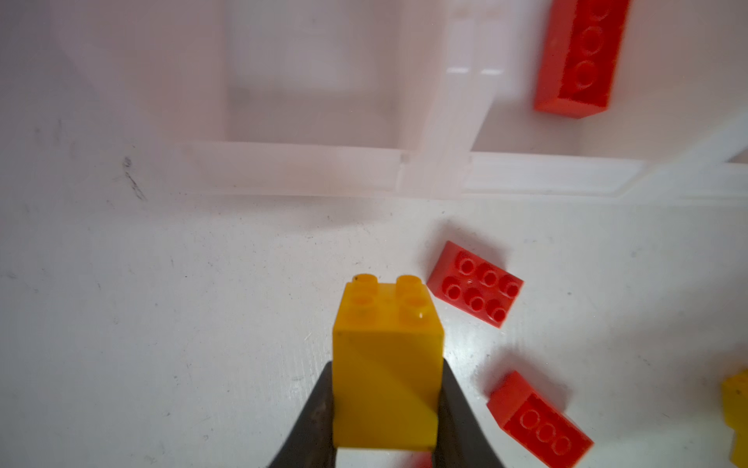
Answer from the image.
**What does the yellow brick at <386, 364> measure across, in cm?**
3.0

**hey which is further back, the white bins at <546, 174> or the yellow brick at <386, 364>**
white bins

